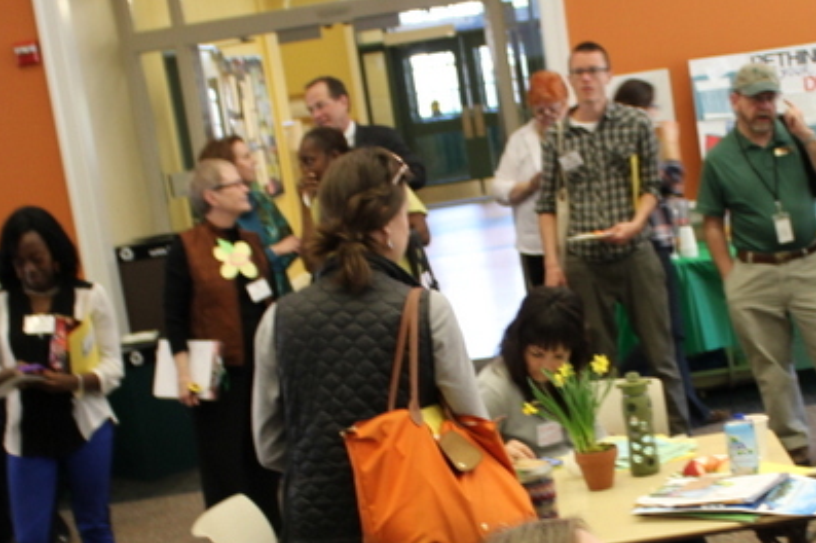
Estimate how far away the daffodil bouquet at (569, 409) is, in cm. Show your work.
Edge pixels: (592, 356), (592, 451)
Real size ≈ 22.4 cm
Apparent size = 451 − 356 = 95 px
Focal length ≈ 1580 px
Depth = focal length × real size / apparent size = 1580 × 22.4 / 95 = 372.5 cm
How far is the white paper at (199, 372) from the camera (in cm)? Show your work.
Edge pixels: (154, 369), (222, 369)
Real size ≈ 23.5 cm
Apparent size = 222 − 154 = 68 px
Depth = focal length × real size / apparent size = 1580 × 23.5 / 68 = 546.0 cm
